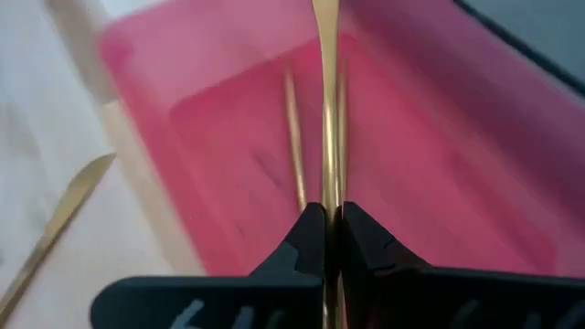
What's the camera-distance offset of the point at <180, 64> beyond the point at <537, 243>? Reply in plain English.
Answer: 6.3 cm, approximately.
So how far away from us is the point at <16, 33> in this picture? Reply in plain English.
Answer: Around 25.8 cm.
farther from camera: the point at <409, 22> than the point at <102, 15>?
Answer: no
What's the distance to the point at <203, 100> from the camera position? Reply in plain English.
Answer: 22.7 cm.
